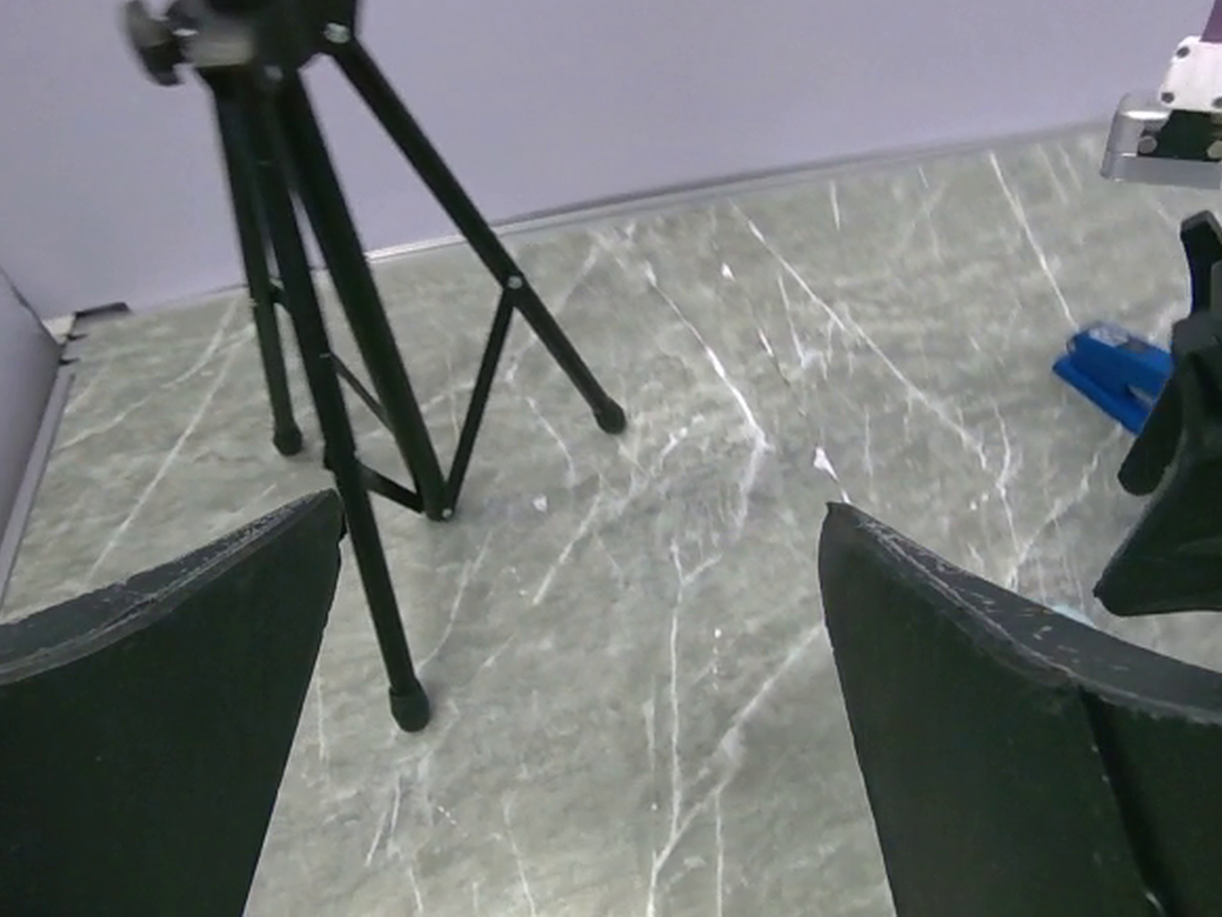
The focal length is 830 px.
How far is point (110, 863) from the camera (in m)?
0.082
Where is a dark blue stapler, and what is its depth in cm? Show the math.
Pixel: (1113, 373)
Endpoints: (1093, 403), (1134, 335)
Size in the image = sqrt((1134 - 1093)^2 + (403 - 335)^2) = 79 px
Physical size ≈ 4.8 cm
Distance from the camera = focal length * physical size / size in the image = 830 * 4.8 / 79 = 50.4 cm
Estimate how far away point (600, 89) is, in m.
0.653
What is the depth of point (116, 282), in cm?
66.9
